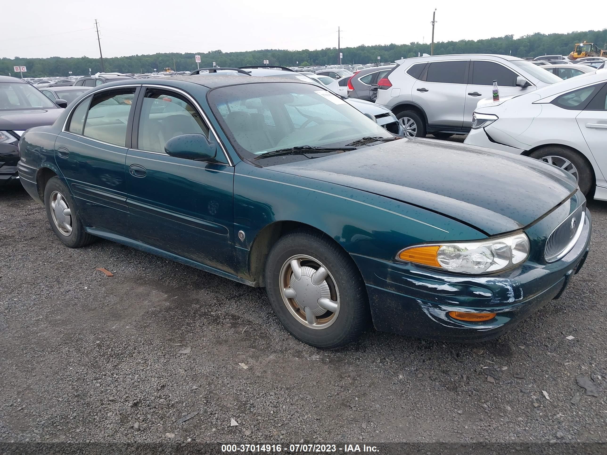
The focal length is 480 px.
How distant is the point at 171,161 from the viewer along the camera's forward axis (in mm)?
3334

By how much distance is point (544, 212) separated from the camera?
101 inches

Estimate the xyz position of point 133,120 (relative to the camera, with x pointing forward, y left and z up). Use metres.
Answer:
(3.69, 1.32, 0.83)

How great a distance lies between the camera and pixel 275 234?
298cm

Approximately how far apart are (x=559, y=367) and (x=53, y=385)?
2.79m

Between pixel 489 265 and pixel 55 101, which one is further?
pixel 55 101

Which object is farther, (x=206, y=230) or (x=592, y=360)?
(x=206, y=230)

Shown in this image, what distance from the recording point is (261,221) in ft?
9.37

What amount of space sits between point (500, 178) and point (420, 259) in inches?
36.1

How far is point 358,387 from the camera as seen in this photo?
8.30 ft

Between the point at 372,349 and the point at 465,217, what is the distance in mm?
1032

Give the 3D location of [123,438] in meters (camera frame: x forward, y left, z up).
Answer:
(2.23, 0.85, -0.99)

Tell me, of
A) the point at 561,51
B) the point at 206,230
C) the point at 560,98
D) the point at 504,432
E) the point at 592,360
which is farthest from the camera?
the point at 561,51

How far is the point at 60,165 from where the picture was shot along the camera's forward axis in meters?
4.29

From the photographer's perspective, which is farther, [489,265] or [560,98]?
[560,98]

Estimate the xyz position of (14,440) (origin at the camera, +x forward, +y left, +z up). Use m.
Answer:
(2.24, 1.36, -1.00)

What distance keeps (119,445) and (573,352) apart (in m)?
2.48

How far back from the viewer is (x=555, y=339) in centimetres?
288

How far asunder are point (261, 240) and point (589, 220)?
7.26 ft

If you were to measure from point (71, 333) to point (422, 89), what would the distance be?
7530 millimetres

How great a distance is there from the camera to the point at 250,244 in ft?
9.74

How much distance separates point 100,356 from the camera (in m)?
2.89

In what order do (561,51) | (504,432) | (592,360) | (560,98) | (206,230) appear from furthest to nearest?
(561,51) > (560,98) > (206,230) > (592,360) > (504,432)
